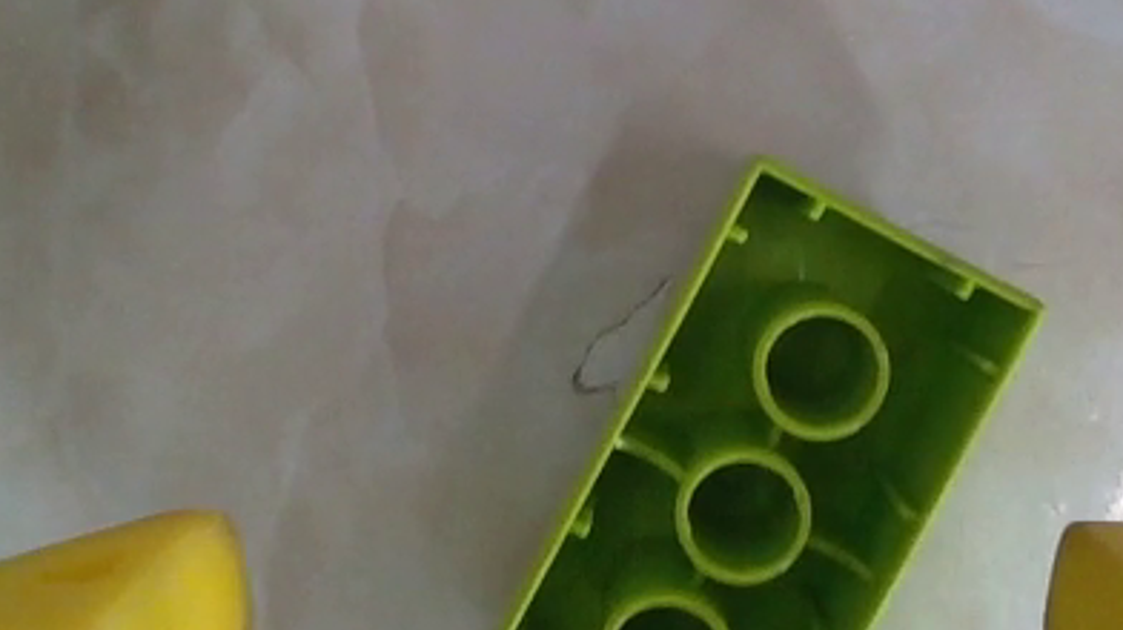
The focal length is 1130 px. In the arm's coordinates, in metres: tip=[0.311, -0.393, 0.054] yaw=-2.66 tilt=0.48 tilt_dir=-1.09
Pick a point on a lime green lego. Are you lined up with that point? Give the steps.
Lime green lego: pixel (746, 542)
Where the gripper would land: (648, 500)
Error right in the image ≈ 0.010 m
Error up in the image ≈ -0.003 m
Image right, in the arm's axes = (cos(yaw), sin(yaw)) = (cos(-2.66), sin(-2.66)) = (-0.886, -0.463)
Image up, in the arm's axes = (-sin(yaw), cos(yaw)) = (0.463, -0.886)
Move = error right × image right + error up × image up = 0.010 × (-0.886, -0.463) + (-0.003) × (0.463, -0.886) = (-0.010, -0.002) m
New position = tip + move = (0.311, -0.393) + (-0.010, -0.002) = (0.301, -0.395) m
Distance to move = √((-0.010)² + (-0.002)²) = 0.010 m
Lined up (within 0.02 m)? 0.010 < 0.02, so yes
